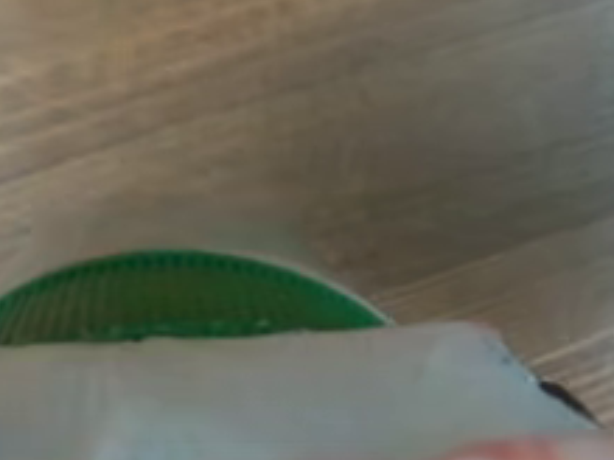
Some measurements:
Question: Could you estimate how far pixel <609, 197> is from the camera?
A) 11.2 inches
B) 2.9 inches
C) 5.7 inches
Answer: A)

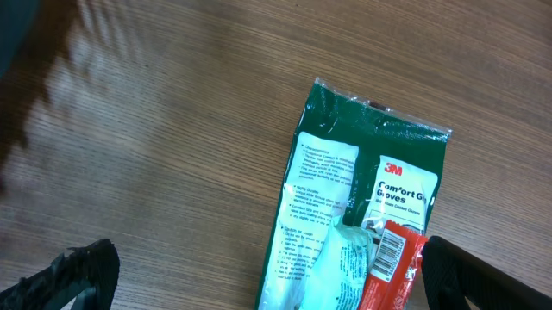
Question: Could you estimate how far pixel <424, 83> is from the camera?
A) 10.5 inches
B) 20.6 inches
C) 5.3 inches
Answer: A)

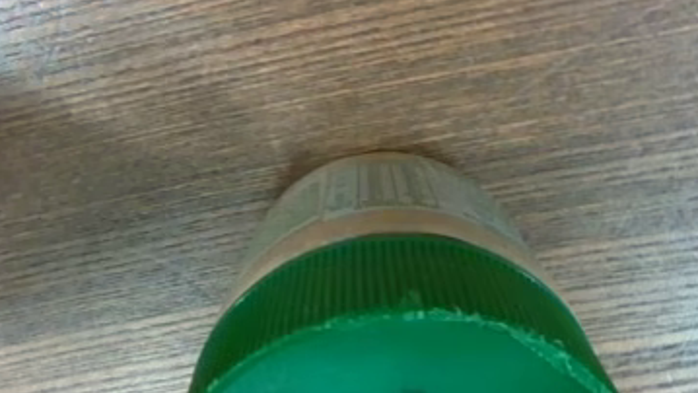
Question: Could you estimate how far pixel <323, 337> is from the camera?
A) 3.0 inches
B) 1.9 inches
C) 1.2 inches
Answer: A)

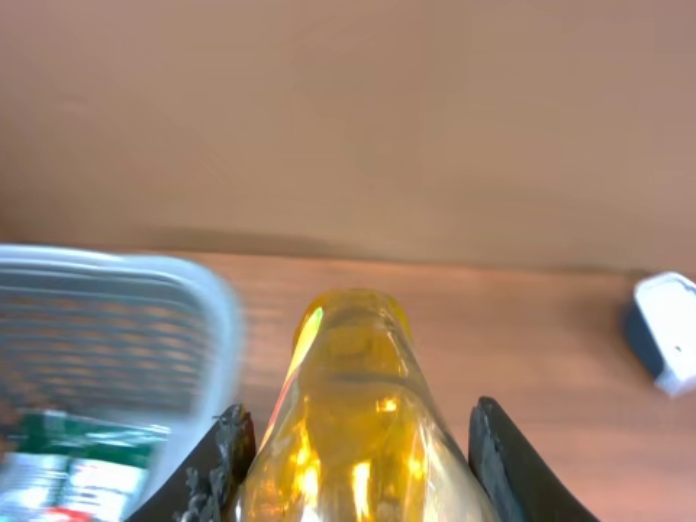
Question: Could you estimate how far pixel <21, 108> is from the camera?
A) 7.7 inches
B) 12.7 inches
C) 4.6 inches
D) 21.0 inches
Answer: D)

